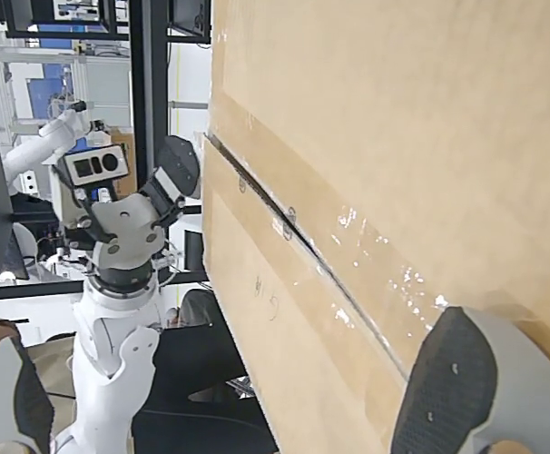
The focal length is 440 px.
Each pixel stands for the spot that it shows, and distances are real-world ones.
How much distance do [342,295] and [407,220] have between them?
1.83 inches

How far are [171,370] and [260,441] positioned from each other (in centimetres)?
27.2

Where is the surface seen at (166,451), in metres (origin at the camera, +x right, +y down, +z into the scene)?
(-0.238, 0.488, 0.877)

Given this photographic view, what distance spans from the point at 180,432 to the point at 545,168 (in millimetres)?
972

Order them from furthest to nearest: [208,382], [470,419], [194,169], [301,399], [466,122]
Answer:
[208,382], [194,169], [301,399], [466,122], [470,419]

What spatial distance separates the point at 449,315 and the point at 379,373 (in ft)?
0.199

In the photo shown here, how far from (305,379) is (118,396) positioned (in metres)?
0.397

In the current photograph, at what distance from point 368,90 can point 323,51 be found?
35 millimetres

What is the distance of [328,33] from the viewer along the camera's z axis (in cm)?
16.4

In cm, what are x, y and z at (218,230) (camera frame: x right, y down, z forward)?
(-4.3, 0.7, 32.2)

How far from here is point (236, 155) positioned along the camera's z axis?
0.865 ft

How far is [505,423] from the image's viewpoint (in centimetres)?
7.2

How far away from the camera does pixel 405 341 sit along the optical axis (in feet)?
0.428

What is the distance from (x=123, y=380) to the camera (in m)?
0.496

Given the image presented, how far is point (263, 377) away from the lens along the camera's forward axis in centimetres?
24.6

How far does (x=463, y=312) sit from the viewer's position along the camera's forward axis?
0.294 feet

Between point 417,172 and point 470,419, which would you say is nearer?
point 470,419

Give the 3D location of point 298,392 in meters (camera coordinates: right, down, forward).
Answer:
(0.010, 0.081, 0.201)

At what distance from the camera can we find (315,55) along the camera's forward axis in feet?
0.569

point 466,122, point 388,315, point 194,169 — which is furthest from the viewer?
point 194,169

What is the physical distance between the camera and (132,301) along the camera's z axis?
45.9 centimetres

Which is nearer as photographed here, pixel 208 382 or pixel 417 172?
pixel 417 172

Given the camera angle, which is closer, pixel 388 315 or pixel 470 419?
pixel 470 419
